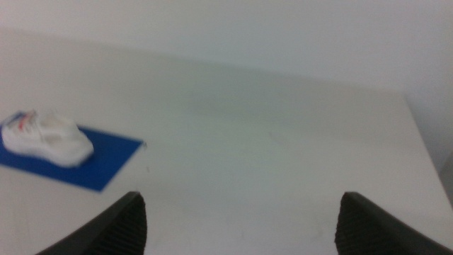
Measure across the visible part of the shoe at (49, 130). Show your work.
True size ≈ 6.2 cm
Edge pixels: (41, 159), (54, 113)
Size in the image = √((54 − 41)² + (159 − 113)²) = 48 px
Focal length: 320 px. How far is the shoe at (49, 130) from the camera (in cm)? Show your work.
Distance from the camera = focal length × true size / size in the image = 320 × 6.2 / 48 = 41.3 cm
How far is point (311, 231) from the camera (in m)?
0.346
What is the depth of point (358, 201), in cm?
10.5
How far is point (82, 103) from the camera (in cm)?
50.4
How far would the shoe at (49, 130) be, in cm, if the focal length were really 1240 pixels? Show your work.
Distance from the camera = focal length × true size / size in the image = 1240 × 6.2 / 48 = 160.2 cm
